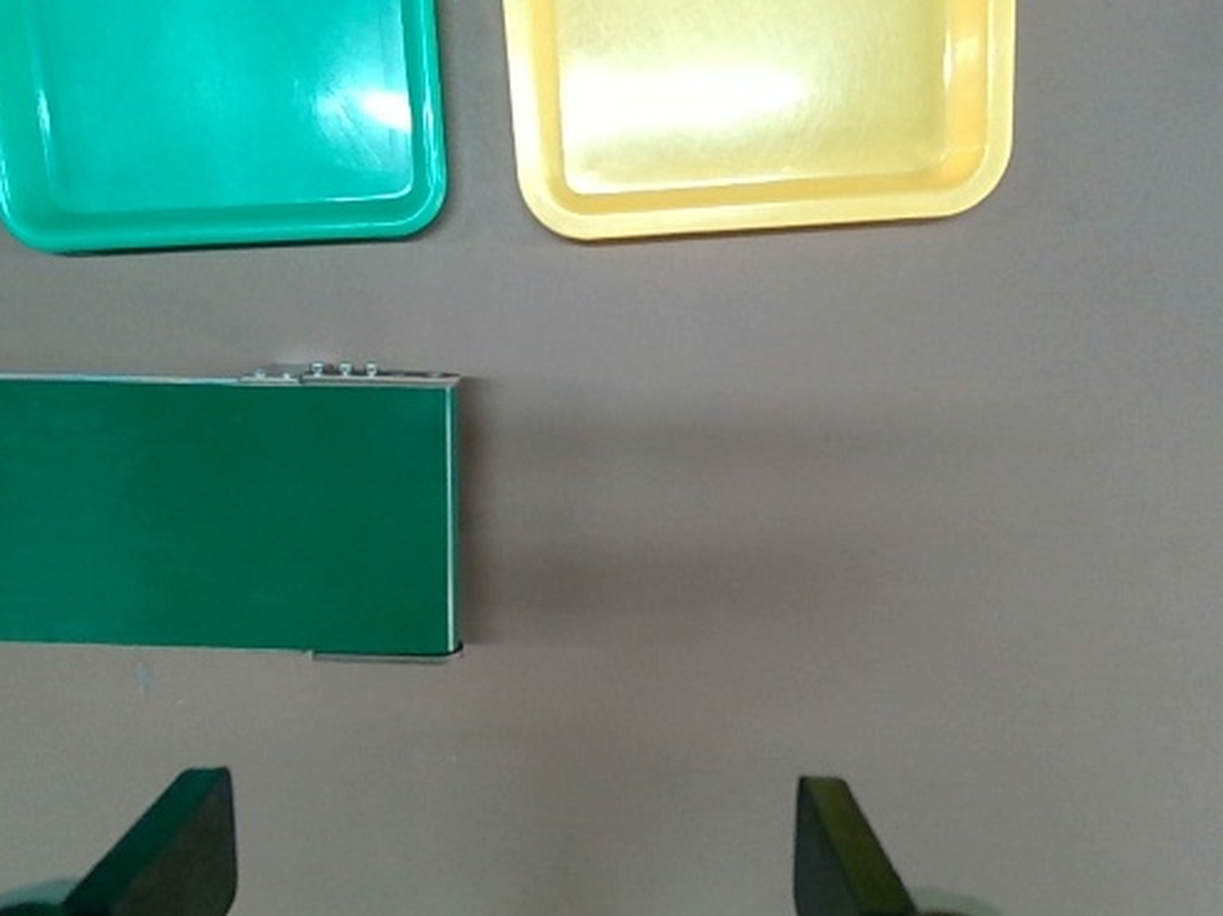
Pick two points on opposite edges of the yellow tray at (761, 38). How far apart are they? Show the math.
Real size ≈ 26.6 cm
Edges: (508, 45), (1011, 45)
Size in the image = 1011 − 508 = 503 px
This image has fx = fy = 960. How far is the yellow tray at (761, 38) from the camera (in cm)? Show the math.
Depth = focal length × real size / size in the image = 960 × 26.6 / 503 = 50.8 cm
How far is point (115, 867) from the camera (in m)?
0.119
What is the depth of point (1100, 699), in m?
0.601
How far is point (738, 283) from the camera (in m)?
0.552
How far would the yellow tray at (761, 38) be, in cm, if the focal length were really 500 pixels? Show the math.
Depth = focal length × real size / size in the image = 500 × 26.6 / 503 = 26.4 cm
